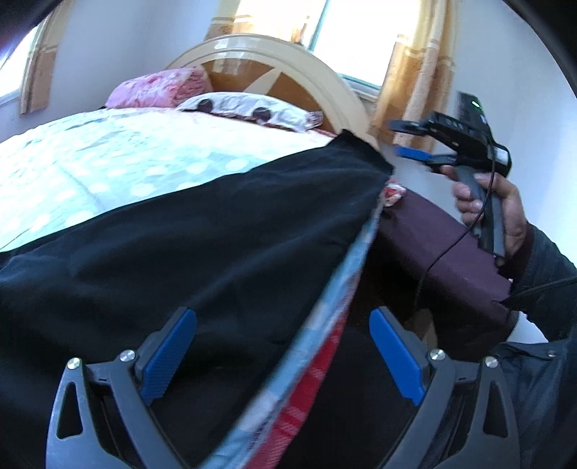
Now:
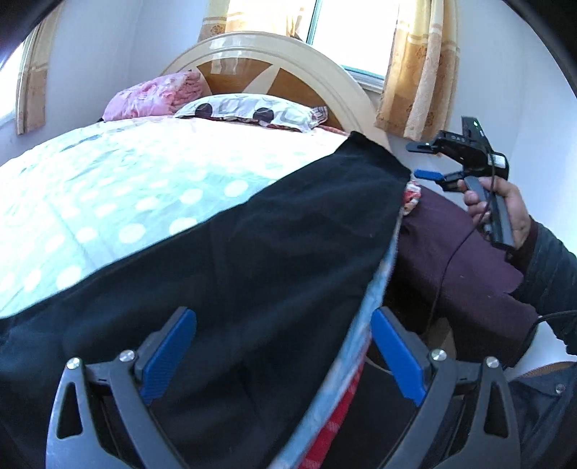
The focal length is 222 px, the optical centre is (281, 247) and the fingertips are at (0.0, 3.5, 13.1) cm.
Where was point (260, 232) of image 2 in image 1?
[259, 191]
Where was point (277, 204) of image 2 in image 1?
[274, 175]
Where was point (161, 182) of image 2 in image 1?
[169, 156]
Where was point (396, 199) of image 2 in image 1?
[379, 184]
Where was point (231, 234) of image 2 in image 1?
[234, 190]
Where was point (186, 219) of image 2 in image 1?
[193, 182]
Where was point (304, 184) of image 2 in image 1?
[298, 165]
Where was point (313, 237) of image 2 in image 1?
[304, 201]
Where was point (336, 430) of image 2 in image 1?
[321, 379]
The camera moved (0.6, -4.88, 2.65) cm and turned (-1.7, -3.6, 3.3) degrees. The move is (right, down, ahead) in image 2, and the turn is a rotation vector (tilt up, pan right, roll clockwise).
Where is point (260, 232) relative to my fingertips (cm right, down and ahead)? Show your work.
Same point in image 1: (259, 191)
Lens distortion: small
Without the rotation = (259, 191) rotated by (1.7, 3.6, -3.3) degrees = (270, 185)
Disparity in y = 185 - 232 = -47 px
Pixels from centre = 185 - 247 = -62 px
Depth = (focal length * move down - pixels from centre * move ahead) / disparity = (222 * (-4.88) - (-62) * 2.65) / (-47) = (-1083.36 - (-164.3)) / (-47) = -919.06 / (-47) = 19.6 cm
Right of the camera = (x - centre x) * depth / focal length = (260 - 281) * 19.6 / 222 = -1.9 cm
Down from the camera = (y - centre y) * depth / focal length = (232 - 247) * 19.6 / 222 = -1.3 cm
From the fingertips = (right, down, depth) - fingertips = (-1.9, -1.3, 19.6) - (0.0, 3.5, 13.1) = (-1.9, -4.8, 6.5) cm
Between the fingers? no
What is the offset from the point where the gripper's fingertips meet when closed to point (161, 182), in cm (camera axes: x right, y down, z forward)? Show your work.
Same point in image 1: (169, 156)
Lens distortion: too large to triangulate
Depth by eye ≈ 27.9 cm
Right of the camera ≈ -17.5 cm
Down from the camera ≈ -9.5 cm
From the fingertips = (right, down, depth) - fingertips = (-17.5, -9.5, 27.9) - (0.0, 3.5, 13.1) = (-17.5, -13.0, 14.8) cm
Between the fingers? no
